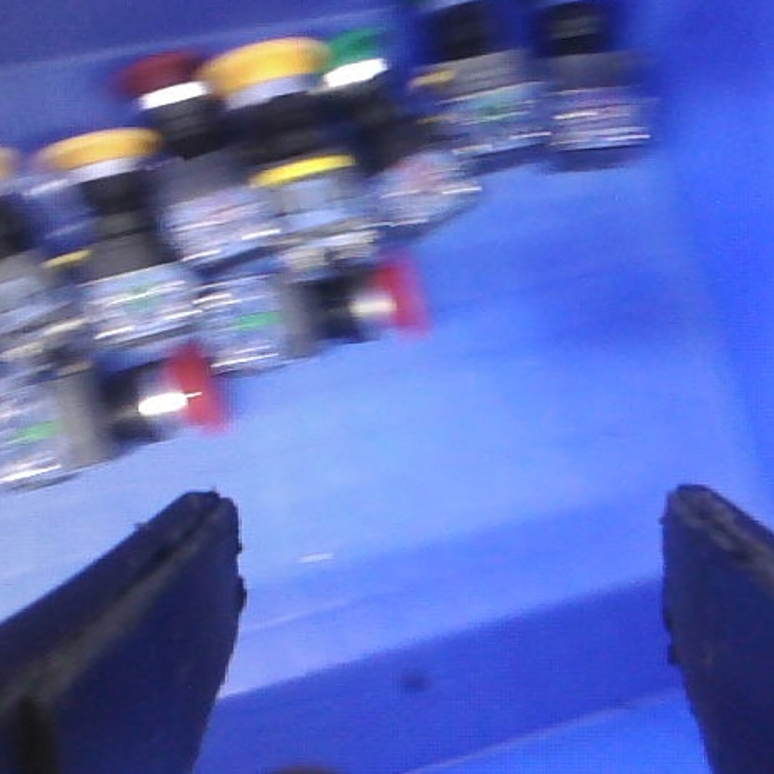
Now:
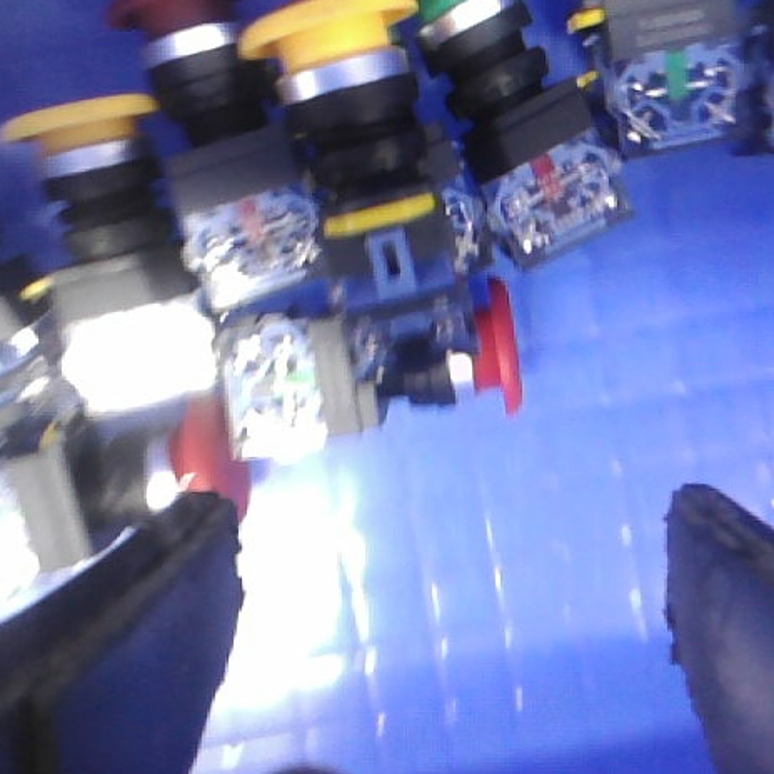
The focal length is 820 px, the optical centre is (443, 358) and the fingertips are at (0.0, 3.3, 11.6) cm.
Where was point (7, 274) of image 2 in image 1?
[45, 248]
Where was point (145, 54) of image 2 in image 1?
[139, 103]
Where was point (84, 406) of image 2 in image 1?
[100, 346]
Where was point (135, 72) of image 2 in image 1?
[134, 116]
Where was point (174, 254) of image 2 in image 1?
[168, 232]
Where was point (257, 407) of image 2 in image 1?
[231, 340]
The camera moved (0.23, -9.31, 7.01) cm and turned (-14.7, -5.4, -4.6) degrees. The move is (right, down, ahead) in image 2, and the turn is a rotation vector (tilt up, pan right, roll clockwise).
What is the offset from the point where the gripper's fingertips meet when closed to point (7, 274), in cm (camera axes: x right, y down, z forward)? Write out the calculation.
In image 1: (45, 248)
Lens distortion: small
Corrected for the turn = (45, 248) rotated by (14.7, 5.4, 4.6) degrees = (130, 0)
Disparity in y = 0 - 274 = -274 px
Pixels from centre = 0 - 358 = -358 px
Depth = (focal length * move down - pixels from centre * move ahead) / disparity = (820 * (-9.31) - (-358) * 7.01) / (-274) = (-7634.2 - (-2509.58)) / (-274) = -5124.62 / (-274) = 18.7 cm
Right of the camera = (x - centre x) * depth / focal length = (7 - 443) * 18.7 / 820 = -9.9 cm
Down from the camera = (y - centre y) * depth / focal length = (274 - 358) * 18.7 / 820 = -1.9 cm
Offset = (right, down, depth) - fingertips = (-9.9, -1.9, 18.7) - (0.0, 3.3, 11.6) = (-9.9, -5.2, 7.1) cm
Is that point where the fingertips would close? no
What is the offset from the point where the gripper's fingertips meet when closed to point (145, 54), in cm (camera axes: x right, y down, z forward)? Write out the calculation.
In image 1: (139, 103)
Lens distortion: small
Corrected for the turn = (139, 103) rotated by (14.7, 5.4, 4.6) degrees = (224, -165)
Disparity in y = -165 - 54 = -219 px
Pixels from centre = -165 - 358 = -523 px
Depth = (focal length * move down - pixels from centre * move ahead) / disparity = (820 * (-9.31) - (-523) * 7.01) / (-219) = (-7634.2 - (-3666.23)) / (-219) = -3967.97 / (-219) = 18.1 cm
Right of the camera = (x - centre x) * depth / focal length = (145 - 443) * 18.1 / 820 = -6.6 cm
Down from the camera = (y - centre y) * depth / focal length = (54 - 358) * 18.1 / 820 = -6.7 cm
Offset = (right, down, depth) - fingertips = (-6.6, -6.7, 18.1) - (0.0, 3.3, 11.6) = (-6.6, -10.0, 6.5) cm
Is that point where the fingertips would close? no
